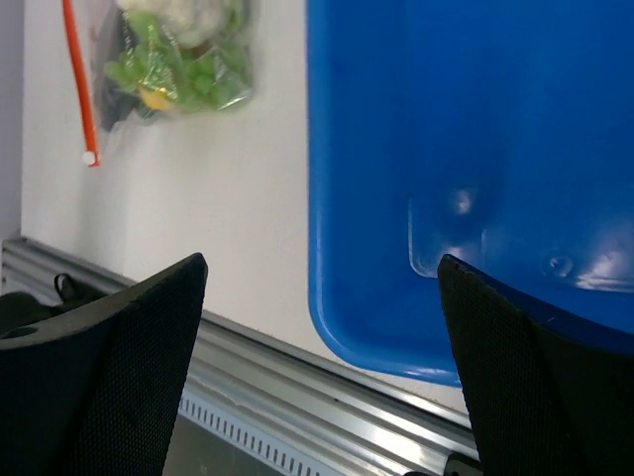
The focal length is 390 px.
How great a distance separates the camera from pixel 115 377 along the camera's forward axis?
8.7cm

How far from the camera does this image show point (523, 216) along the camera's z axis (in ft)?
1.034

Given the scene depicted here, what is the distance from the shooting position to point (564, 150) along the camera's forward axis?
11.82 inches

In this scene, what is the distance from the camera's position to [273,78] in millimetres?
421

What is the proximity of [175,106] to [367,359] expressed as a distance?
324 millimetres

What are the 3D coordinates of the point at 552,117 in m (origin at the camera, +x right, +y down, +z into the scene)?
(0.182, -0.097, 0.303)

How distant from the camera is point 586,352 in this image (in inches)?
2.55

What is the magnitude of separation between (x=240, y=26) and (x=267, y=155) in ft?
0.469

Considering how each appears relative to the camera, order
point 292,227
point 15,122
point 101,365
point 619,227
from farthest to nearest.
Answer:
point 15,122, point 292,227, point 619,227, point 101,365

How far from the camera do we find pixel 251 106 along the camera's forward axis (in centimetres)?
43.6

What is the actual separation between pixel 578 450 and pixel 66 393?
9.5cm

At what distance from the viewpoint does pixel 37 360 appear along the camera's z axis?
6.7 centimetres

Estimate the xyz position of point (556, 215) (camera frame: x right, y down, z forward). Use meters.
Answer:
(0.186, -0.020, 0.304)

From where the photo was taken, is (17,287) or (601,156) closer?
(601,156)

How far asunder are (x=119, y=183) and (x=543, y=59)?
0.529 meters

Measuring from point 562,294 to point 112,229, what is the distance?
1.839ft

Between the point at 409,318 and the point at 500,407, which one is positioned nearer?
the point at 500,407

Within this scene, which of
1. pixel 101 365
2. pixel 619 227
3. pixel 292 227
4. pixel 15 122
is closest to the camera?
pixel 101 365

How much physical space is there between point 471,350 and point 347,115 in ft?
0.691

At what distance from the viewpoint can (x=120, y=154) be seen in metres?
0.545

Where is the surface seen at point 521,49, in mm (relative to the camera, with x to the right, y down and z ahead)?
(162, -155, 310)

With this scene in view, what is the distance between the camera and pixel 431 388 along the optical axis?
0.358 metres

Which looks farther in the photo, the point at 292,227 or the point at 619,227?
the point at 292,227
